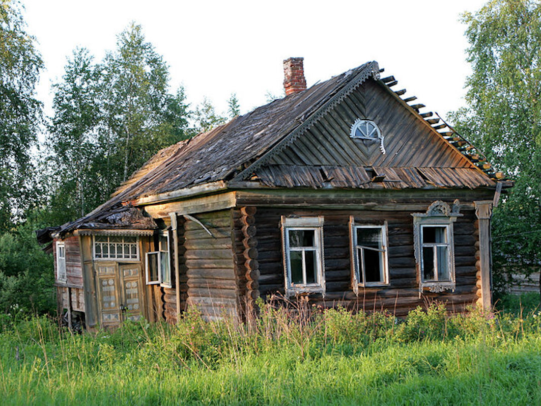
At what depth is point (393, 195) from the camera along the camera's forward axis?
1263 cm

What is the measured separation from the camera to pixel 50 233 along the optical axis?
48.4ft

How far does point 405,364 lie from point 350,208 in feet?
17.1

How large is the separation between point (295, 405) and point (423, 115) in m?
9.25

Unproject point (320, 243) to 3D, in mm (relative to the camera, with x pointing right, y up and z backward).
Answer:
(1038, -828, -11771)

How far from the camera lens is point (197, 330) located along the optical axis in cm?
856

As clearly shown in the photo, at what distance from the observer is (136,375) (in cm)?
728

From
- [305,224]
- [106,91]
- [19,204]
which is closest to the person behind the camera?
[305,224]

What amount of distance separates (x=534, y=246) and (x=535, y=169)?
2442mm

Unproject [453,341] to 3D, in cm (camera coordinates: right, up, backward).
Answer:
(295, -222, -922)

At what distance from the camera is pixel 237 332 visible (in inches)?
360

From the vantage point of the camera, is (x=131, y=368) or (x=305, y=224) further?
(x=305, y=224)

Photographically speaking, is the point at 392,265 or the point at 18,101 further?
the point at 18,101

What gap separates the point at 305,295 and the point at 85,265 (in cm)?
526

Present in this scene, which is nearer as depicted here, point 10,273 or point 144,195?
point 144,195

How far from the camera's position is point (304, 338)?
8.59 m

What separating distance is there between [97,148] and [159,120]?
4234 millimetres

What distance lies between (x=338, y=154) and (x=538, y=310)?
10976 mm

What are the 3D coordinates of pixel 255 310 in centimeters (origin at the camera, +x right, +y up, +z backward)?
(-28, -206, -1093)

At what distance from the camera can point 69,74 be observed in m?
26.6

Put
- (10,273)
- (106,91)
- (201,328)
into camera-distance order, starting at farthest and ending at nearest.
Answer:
(106,91), (10,273), (201,328)

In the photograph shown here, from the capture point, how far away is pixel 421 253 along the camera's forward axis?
12792mm

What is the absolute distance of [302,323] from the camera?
9862 millimetres
